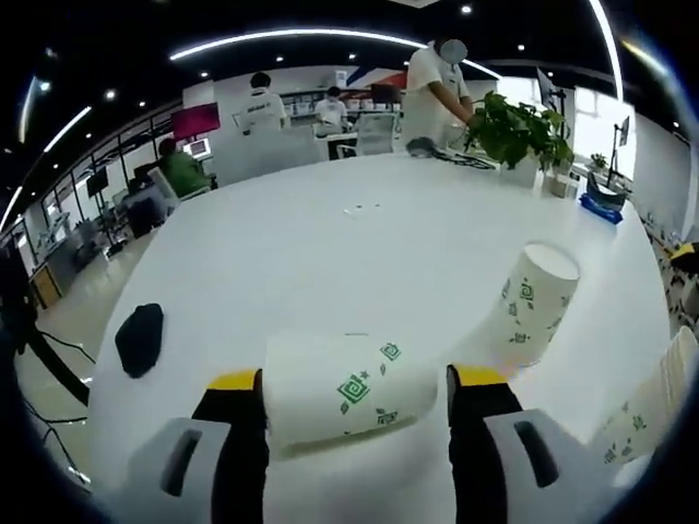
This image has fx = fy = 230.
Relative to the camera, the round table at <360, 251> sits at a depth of 29.8 cm.
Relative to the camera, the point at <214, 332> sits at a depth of 19.5 cm.
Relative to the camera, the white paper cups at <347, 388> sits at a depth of 9.3 cm.
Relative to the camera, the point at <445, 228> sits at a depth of 33.8 cm.
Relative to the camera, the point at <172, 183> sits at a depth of 137.3 cm.
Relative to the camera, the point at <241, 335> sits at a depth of 19.3 cm.
